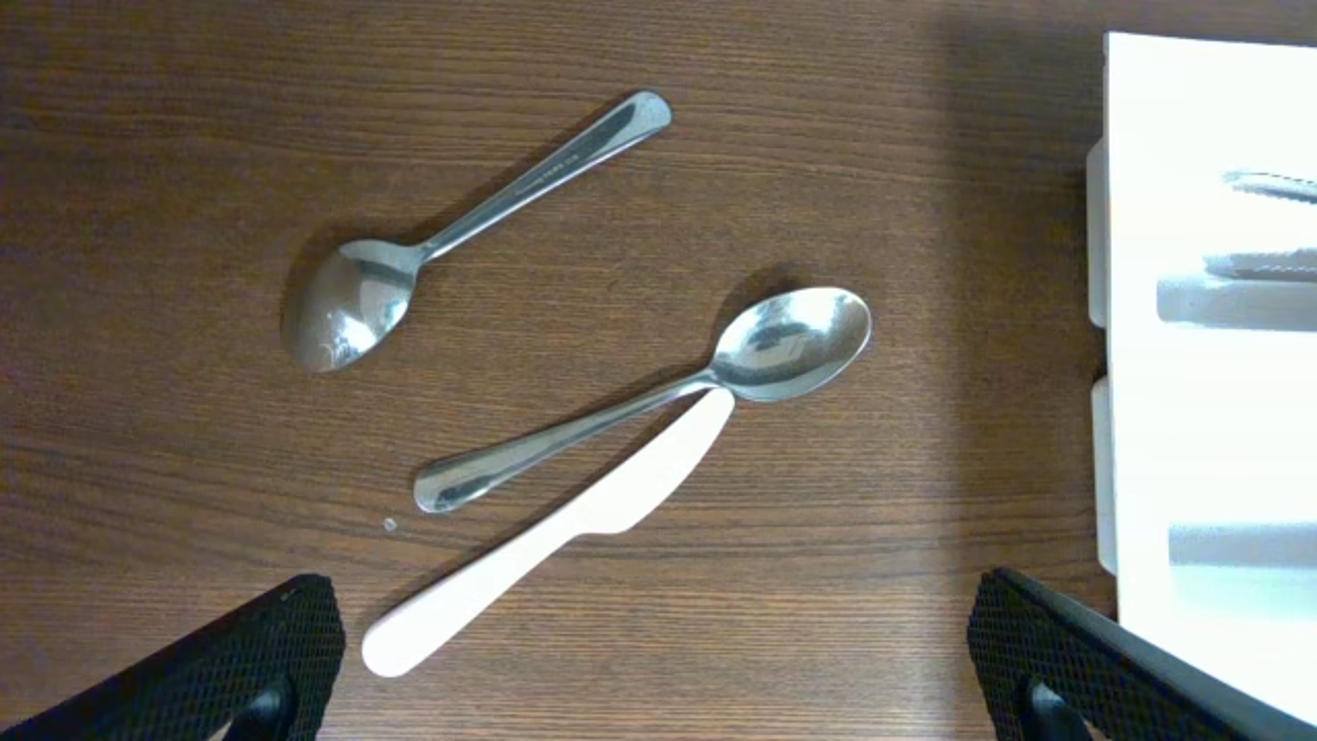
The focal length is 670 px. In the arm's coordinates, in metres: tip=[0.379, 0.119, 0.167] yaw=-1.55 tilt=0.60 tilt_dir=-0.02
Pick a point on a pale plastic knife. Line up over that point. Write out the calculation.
Pale plastic knife: pixel (606, 511)
Where the gripper would land: (645, 516)
Offset right in the picture ~ -0.016 m
Offset up in the picture ~ 0.001 m
Picture right, in the arm's axes = (cos(yaw), sin(yaw)) = (cos(-1.55), sin(-1.55)) = (0.021, -1.000)
Picture up, in the arm's axes = (-sin(yaw), cos(yaw)) = (1.000, 0.021)
Move = offset right * picture right + offset up * picture up = -0.016 * (0.021, -1.000) + 0.001 * (1.000, 0.021) = (0.001, 0.016) m
New position = tip + move = (0.379, 0.119) + (0.001, 0.016) = (0.380, 0.135) m
Distance to move = sqrt(0.001**2 + 0.016**2) = 0.016 m
Lined up before moving (within 0.02 m)? 0.016 < 0.02, so yes
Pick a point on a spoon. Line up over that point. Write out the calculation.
Spoon: pixel (797, 336)
Where the gripper would land: (645, 516)
Offset right in the picture ~ 0.063 m
Offset up in the picture ~ 0.074 m
Picture right, in the arm's axes = (cos(yaw), sin(yaw)) = (cos(-1.55), sin(-1.55)) = (0.021, -1.000)
Picture up, in the arm's axes = (-sin(yaw), cos(yaw)) = (1.000, 0.021)
Move = offset right * picture right + offset up * picture up = 0.063 * (0.021, -1.000) + 0.074 * (1.000, 0.021) = (0.075, -0.061) m
New position = tip + move = (0.379, 0.119) + (0.075, -0.061) = (0.454, 0.058) m
Distance to move = sqrt(0.075**2 + (-0.061)**2) = 0.097 m
Lined up before moving (within 0.02 m)? 0.097 >= 0.02, so no
